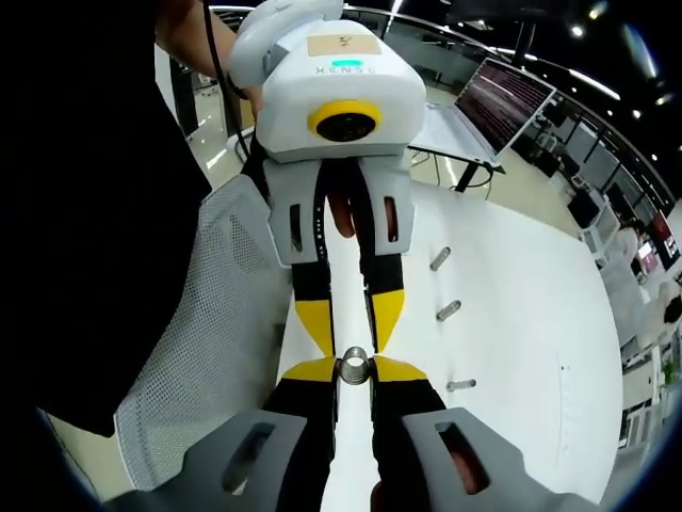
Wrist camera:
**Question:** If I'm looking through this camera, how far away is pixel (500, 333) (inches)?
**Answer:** 13.1

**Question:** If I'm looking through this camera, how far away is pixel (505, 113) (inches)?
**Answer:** 13.2

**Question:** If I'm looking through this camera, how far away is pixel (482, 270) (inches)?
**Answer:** 16.0

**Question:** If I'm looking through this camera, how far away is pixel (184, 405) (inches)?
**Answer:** 6.1

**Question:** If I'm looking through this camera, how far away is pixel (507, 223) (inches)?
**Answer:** 20.4

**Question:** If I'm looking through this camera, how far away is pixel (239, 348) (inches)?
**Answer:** 9.9

